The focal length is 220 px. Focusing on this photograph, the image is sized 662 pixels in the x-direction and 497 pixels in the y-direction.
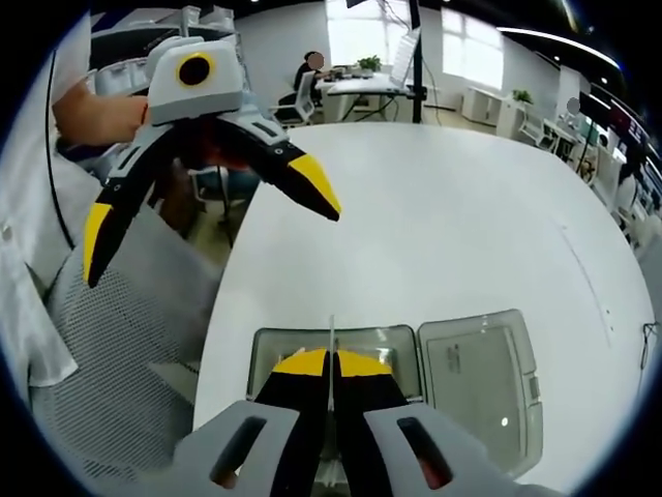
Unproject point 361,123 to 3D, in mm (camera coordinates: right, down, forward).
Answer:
(89, -390, 572)

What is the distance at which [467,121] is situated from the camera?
10.113 ft

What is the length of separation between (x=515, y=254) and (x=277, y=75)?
4027 millimetres

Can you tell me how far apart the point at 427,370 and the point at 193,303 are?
240 millimetres

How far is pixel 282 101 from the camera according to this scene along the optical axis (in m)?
1.899

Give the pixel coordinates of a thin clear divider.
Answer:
[332, 329]

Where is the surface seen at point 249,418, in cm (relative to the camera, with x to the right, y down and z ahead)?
(-2.5, 5.0, 4.9)

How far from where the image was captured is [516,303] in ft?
0.583

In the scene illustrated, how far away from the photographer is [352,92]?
55.0cm

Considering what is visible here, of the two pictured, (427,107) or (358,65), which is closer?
(358,65)

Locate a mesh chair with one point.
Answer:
[115,343]

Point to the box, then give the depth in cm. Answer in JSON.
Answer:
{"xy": [267, 345], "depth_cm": 14.7}

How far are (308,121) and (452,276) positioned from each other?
2377 millimetres

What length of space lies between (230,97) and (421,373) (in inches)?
9.59

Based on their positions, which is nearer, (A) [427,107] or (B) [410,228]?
(B) [410,228]

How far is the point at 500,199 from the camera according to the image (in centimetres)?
30.0

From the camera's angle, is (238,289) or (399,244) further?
(399,244)

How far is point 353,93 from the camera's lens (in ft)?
1.815

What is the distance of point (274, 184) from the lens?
14.6 cm

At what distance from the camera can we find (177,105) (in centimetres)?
10.2
